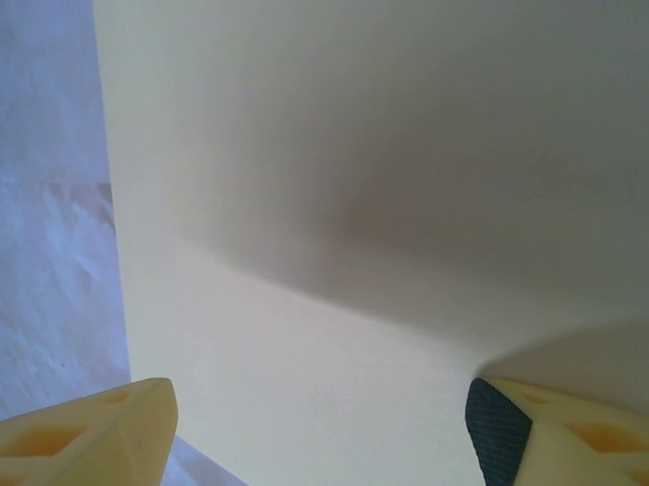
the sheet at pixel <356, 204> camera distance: 0.095 m
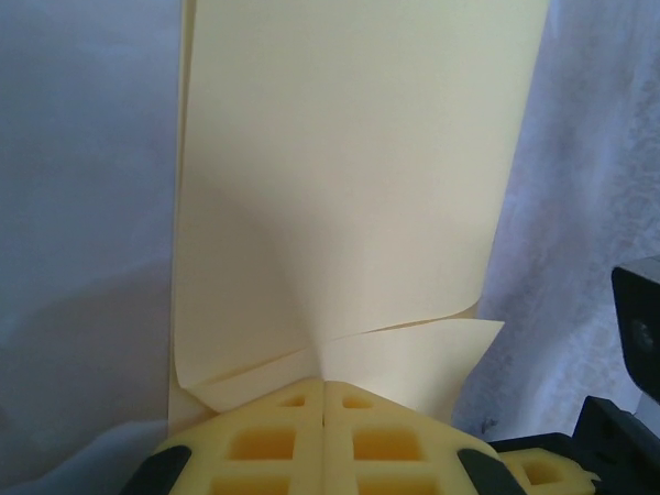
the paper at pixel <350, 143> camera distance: 0.080 m
